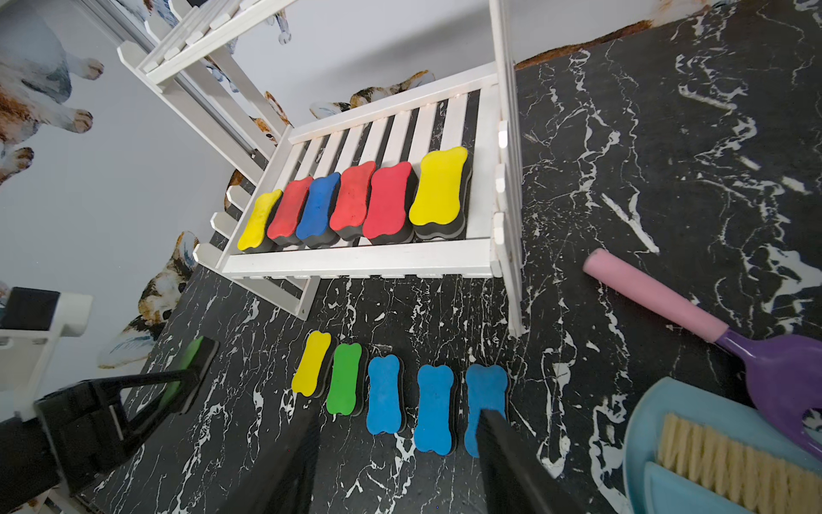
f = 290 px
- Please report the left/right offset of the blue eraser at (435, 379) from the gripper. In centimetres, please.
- Right 3.0 cm.
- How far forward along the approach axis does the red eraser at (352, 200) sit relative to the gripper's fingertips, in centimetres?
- ~18.9 cm.
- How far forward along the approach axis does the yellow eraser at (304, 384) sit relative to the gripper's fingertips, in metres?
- ~0.187 m.
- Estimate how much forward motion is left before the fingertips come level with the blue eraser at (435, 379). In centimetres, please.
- ~14.6 cm.
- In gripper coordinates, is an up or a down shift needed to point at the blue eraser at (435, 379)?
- Down.
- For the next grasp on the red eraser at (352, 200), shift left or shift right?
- Left.
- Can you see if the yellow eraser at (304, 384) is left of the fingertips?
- Yes.
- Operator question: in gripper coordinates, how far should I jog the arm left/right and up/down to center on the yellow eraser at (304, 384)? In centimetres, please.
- Left 12.1 cm, down 19.2 cm.
